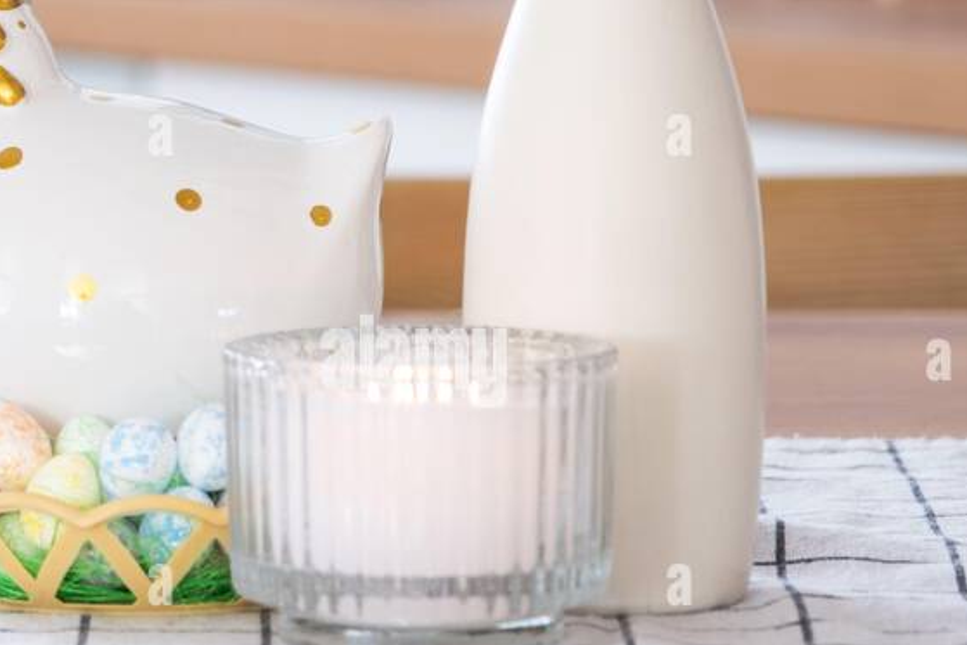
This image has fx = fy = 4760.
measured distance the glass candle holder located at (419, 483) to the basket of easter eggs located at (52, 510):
0.10 meters
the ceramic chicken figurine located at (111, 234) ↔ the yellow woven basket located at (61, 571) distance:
0.10 meters
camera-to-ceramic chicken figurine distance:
1.29 meters
